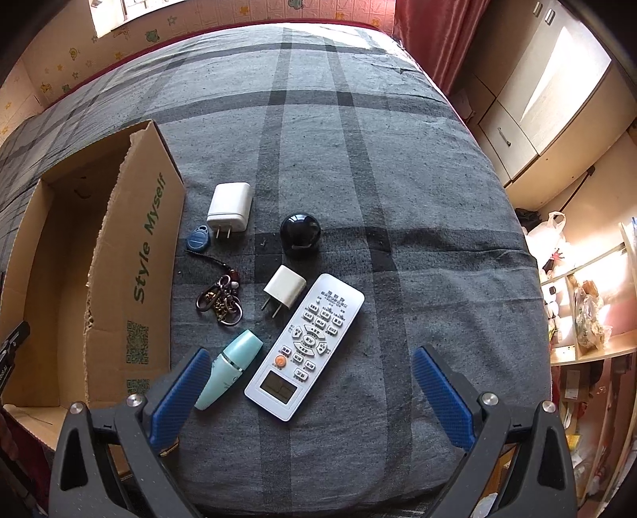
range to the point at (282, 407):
19 cm
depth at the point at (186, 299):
22 cm
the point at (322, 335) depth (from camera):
20 cm
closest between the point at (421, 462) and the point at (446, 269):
the point at (421, 462)
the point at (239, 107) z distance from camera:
32 cm
